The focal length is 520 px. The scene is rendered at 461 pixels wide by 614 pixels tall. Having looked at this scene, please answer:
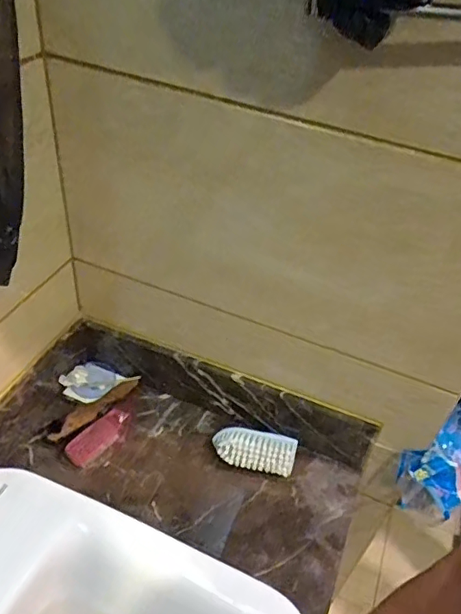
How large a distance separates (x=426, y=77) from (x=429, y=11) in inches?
2.42

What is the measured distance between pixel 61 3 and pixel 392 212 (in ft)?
1.475

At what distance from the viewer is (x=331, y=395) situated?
80.3cm

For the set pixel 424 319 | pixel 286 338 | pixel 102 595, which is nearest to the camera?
pixel 102 595

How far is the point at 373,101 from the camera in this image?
56.6 centimetres

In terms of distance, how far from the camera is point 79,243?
80.5cm

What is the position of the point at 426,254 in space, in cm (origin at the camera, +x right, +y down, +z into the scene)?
(24.0, -6.4, 64.0)

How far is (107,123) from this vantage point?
2.200ft

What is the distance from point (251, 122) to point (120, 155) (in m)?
0.198

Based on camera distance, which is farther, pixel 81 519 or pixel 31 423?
pixel 31 423

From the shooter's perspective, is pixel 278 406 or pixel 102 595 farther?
pixel 278 406

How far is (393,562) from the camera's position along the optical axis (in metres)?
1.431

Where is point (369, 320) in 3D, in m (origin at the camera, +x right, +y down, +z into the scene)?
(0.190, 0.018, 0.716)

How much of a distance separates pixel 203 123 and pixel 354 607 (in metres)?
1.311

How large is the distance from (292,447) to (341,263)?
309 mm

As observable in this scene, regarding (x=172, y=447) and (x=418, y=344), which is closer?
(x=418, y=344)

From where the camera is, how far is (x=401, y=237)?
0.641 meters

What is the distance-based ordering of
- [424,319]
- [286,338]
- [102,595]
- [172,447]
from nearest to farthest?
[102,595]
[424,319]
[286,338]
[172,447]

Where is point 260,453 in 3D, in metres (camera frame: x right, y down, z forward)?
(0.046, 0.225, 0.808)

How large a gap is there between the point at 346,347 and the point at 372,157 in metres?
0.272

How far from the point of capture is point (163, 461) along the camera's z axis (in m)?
0.832

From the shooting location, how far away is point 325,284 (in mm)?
718

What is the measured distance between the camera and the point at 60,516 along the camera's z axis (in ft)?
2.112
